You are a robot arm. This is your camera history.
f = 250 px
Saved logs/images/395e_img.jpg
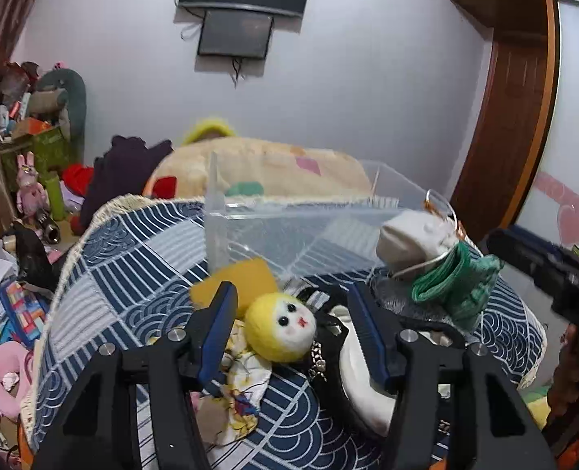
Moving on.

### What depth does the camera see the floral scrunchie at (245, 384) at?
5.1 inches

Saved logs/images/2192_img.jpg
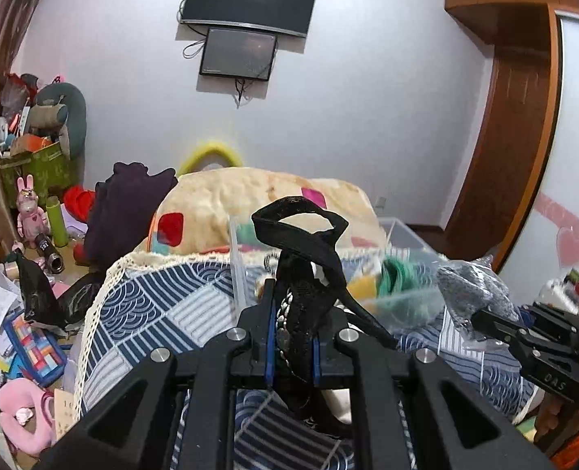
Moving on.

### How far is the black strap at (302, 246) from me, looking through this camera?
4.0 inches

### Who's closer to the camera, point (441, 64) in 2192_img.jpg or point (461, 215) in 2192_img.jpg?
point (441, 64) in 2192_img.jpg

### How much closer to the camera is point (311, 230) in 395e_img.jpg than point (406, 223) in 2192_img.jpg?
75.6 inches

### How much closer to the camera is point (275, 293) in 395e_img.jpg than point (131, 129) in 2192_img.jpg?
40.2 inches

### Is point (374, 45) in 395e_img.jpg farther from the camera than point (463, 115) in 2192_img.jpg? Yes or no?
no

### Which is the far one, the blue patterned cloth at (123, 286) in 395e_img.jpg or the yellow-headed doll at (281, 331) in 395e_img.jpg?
the blue patterned cloth

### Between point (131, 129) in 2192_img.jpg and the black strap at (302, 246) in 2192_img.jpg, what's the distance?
62.1 inches

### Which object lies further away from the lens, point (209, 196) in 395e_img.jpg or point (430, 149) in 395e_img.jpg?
point (430, 149) in 395e_img.jpg

